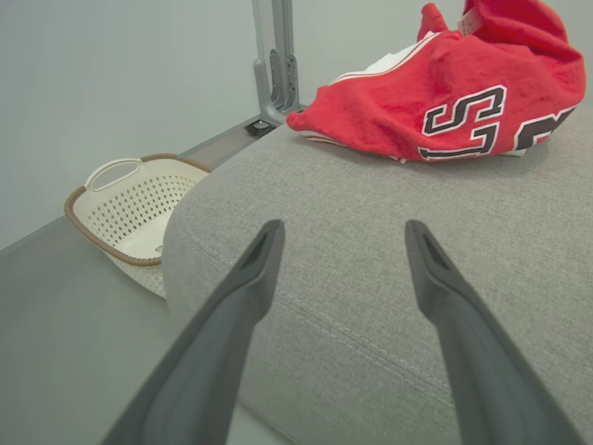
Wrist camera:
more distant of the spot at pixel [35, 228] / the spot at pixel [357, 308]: spot at pixel [35, 228]
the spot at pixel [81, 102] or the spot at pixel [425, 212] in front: spot at pixel [425, 212]
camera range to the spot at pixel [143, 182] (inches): 27.1
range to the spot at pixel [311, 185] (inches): 10.5
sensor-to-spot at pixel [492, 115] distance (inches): 8.4
